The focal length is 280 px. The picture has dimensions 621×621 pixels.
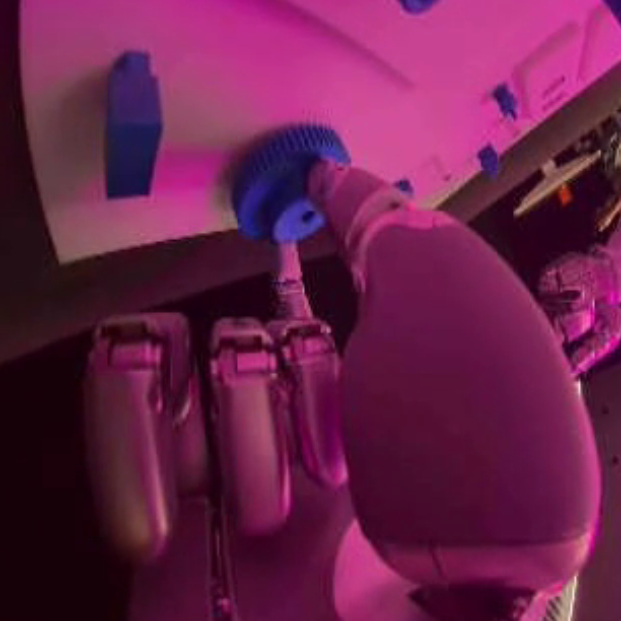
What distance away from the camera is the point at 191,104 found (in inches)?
3.09

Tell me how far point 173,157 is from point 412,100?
0.118 m

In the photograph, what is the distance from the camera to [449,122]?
154 mm

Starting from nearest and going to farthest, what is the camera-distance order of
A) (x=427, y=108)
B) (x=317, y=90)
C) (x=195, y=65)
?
(x=195, y=65) → (x=317, y=90) → (x=427, y=108)

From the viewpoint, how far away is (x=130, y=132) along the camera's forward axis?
5.1 centimetres

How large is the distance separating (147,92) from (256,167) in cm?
6.2

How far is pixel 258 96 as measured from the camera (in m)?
0.088

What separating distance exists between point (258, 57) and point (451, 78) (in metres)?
0.103

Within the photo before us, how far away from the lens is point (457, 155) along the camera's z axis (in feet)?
0.686

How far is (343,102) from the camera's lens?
108 mm

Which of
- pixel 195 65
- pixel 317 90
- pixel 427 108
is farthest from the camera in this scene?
pixel 427 108

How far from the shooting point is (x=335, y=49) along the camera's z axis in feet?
0.264

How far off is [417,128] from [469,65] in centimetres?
4.9

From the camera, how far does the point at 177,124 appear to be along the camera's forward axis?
0.270ft

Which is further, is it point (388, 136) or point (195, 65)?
point (388, 136)

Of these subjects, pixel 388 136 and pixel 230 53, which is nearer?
pixel 230 53

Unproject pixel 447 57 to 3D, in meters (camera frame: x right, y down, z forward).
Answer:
(0.060, -0.094, 0.094)

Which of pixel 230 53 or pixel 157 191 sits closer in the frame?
pixel 230 53

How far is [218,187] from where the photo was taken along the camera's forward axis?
0.409ft

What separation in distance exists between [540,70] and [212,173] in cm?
20.6

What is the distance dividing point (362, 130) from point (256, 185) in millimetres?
63

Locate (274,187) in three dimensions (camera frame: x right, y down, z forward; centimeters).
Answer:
(-1.7, -4.4, 12.0)

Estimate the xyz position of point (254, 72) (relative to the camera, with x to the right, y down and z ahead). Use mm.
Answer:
(-21, -63, 78)
